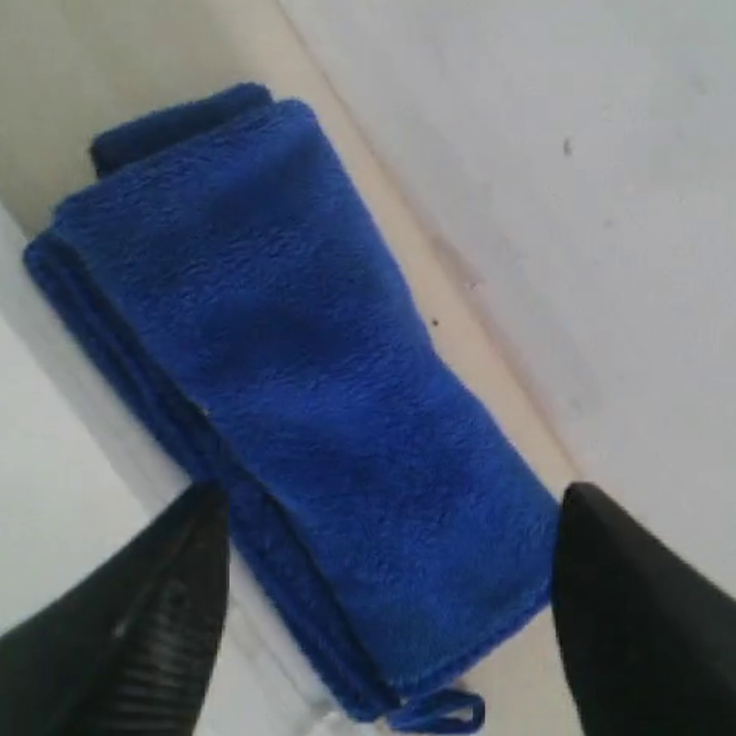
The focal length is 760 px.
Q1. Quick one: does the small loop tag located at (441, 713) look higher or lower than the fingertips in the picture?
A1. lower

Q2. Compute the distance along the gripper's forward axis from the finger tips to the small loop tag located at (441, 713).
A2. 6cm

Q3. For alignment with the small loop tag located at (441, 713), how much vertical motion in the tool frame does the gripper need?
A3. down: 10cm

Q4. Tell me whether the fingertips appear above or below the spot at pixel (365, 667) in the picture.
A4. above

